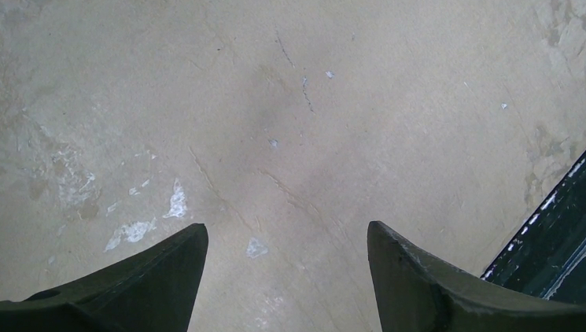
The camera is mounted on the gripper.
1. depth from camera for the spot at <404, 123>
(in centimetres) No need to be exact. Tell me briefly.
It's 29 cm away.
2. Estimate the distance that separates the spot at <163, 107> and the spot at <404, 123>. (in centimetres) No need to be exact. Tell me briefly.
Somewhere around 19 cm.
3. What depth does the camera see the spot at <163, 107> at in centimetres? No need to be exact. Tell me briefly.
Somewhere near 25 cm.
